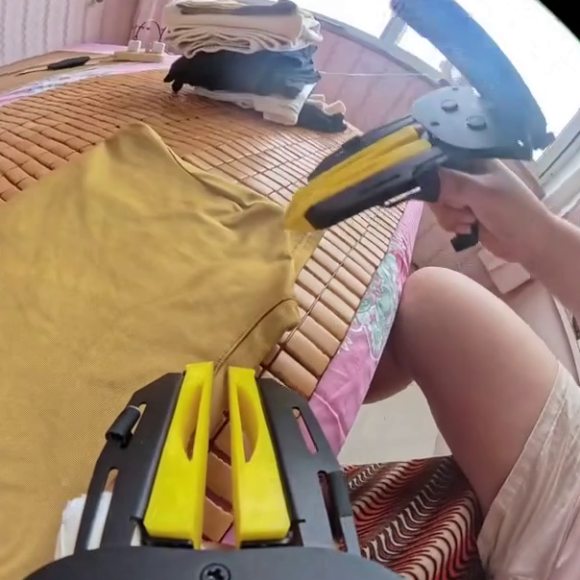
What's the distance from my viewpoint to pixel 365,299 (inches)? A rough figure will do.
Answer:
approx. 14 in
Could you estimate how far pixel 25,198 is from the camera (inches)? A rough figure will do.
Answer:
approx. 8 in
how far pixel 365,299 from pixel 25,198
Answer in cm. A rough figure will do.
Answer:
approx. 44 cm
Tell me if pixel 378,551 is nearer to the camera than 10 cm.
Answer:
no
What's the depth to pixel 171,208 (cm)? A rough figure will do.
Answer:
approx. 28 cm
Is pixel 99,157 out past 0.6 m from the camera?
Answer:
no
